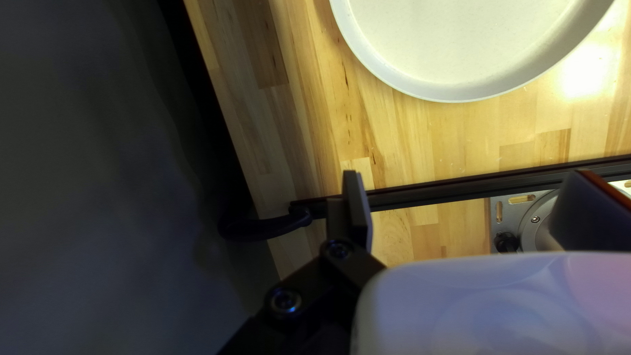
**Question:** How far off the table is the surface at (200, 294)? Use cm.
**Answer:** 5.5

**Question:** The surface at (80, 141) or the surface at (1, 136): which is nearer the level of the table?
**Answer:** surface at (80, 141)

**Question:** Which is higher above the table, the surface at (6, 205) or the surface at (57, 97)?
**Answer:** surface at (6, 205)

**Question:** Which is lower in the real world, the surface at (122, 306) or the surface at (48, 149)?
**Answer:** surface at (48, 149)

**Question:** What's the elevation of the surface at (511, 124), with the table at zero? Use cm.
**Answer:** 0.0

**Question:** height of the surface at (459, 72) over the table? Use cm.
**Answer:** 0.0

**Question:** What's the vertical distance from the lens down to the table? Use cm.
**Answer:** 37.8

